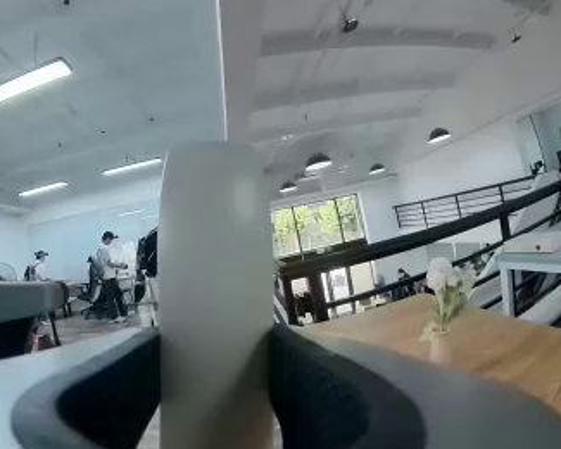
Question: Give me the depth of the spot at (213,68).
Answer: 3309 mm

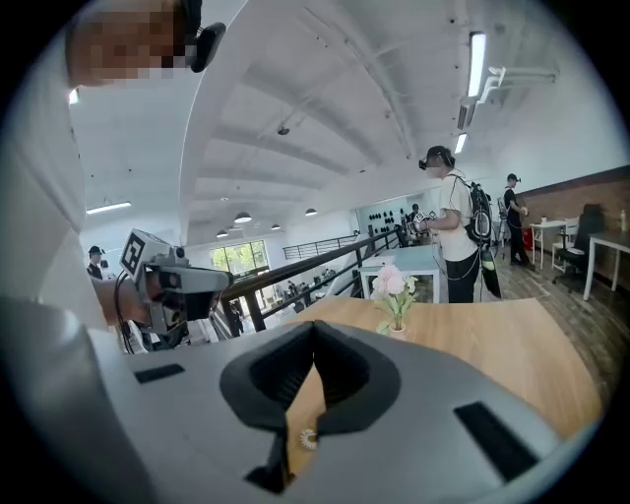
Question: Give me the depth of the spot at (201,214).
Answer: 5231 mm

